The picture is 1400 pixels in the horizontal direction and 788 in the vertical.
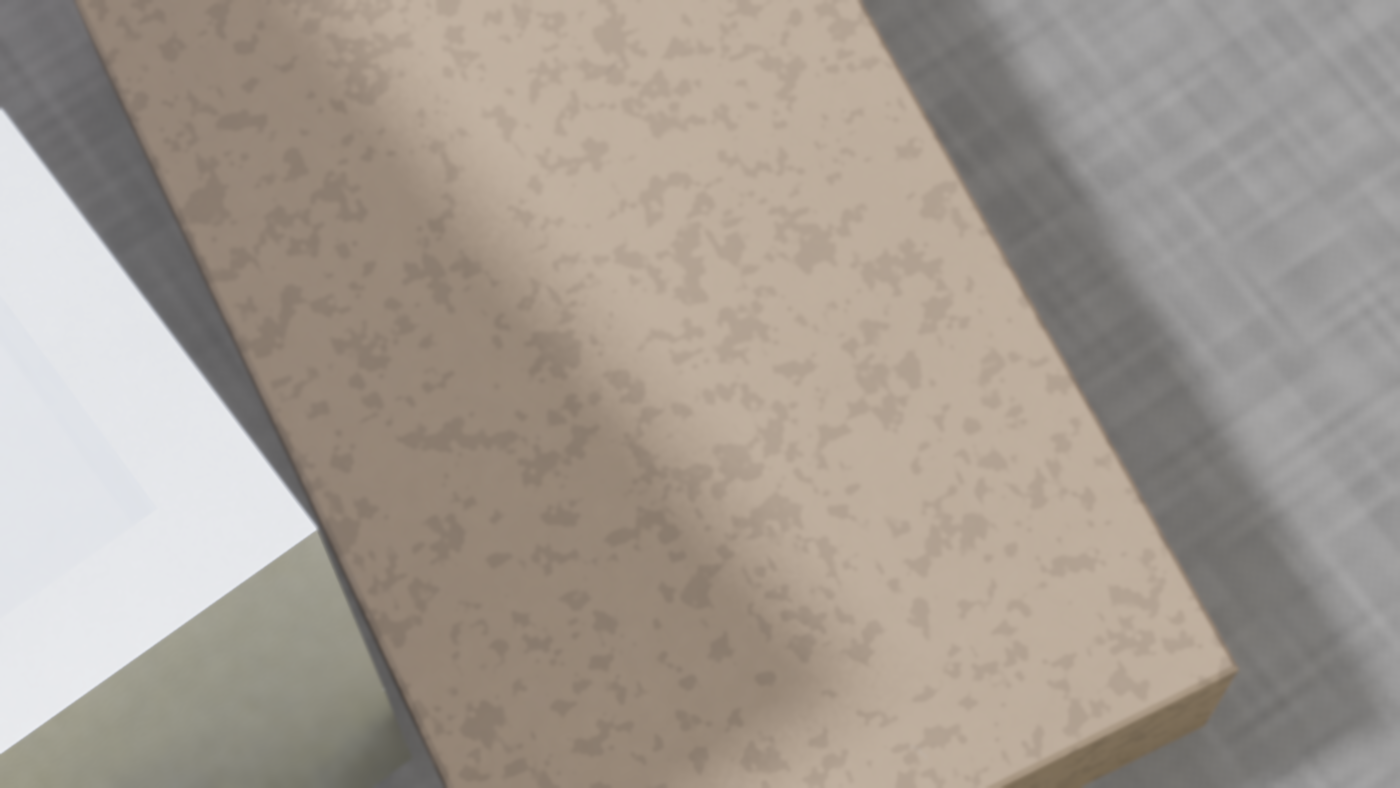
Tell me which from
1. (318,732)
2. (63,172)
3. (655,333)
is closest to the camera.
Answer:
(318,732)

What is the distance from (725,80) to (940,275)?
45 mm

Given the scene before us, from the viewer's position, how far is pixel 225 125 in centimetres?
48.0

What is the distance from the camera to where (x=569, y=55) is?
19.04 inches

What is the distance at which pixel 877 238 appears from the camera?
473mm

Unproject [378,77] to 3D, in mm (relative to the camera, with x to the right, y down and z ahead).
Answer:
(-49, -48, 483)

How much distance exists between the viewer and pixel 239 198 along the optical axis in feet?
1.56

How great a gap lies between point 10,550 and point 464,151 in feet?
0.31

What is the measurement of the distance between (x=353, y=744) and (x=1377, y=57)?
0.20 meters

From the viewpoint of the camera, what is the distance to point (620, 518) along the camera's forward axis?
1.507ft

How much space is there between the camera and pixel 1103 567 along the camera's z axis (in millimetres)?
456

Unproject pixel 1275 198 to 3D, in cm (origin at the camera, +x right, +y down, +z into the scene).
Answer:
(9.3, -3.2, 51.4)

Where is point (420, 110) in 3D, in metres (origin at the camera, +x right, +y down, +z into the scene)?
(-0.042, -0.043, 0.481)

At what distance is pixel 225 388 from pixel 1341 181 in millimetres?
182

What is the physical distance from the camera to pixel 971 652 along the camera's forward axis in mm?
452

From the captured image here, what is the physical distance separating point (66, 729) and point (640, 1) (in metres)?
0.17

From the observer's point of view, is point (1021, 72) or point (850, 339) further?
point (1021, 72)

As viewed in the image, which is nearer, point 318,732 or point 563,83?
point 318,732

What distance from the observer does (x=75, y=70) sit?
523 millimetres

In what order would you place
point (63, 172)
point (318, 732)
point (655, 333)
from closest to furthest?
1. point (318, 732)
2. point (655, 333)
3. point (63, 172)

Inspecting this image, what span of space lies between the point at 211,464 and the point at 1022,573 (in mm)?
133

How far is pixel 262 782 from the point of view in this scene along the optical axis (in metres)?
0.44
